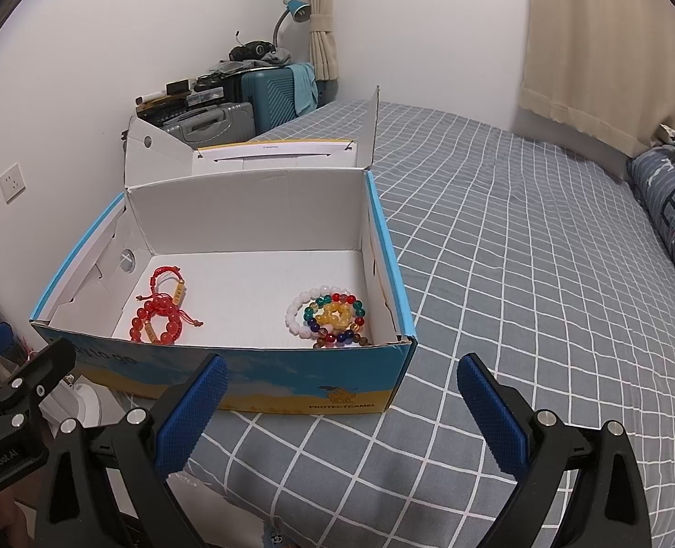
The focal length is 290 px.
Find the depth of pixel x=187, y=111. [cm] Around 77.5 cm
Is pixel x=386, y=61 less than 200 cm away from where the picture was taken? Yep
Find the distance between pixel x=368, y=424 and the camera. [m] Around 0.218 m
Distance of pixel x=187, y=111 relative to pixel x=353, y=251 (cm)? Around 85.8 cm
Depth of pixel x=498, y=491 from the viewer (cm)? Around 15.4 cm
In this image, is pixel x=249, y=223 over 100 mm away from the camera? Yep
